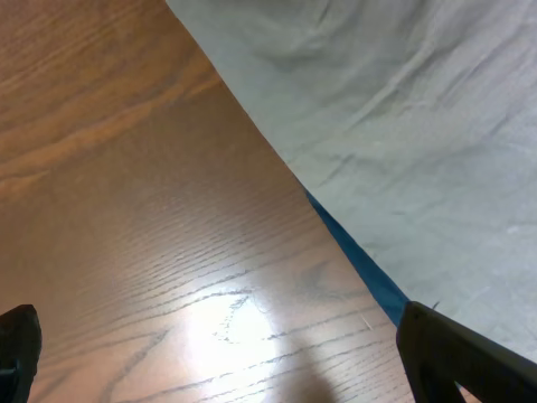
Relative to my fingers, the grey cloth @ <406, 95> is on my right.
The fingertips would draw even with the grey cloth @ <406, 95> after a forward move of 0.23 meters.
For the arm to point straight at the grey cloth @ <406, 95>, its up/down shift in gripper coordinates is 0.03 meters up.
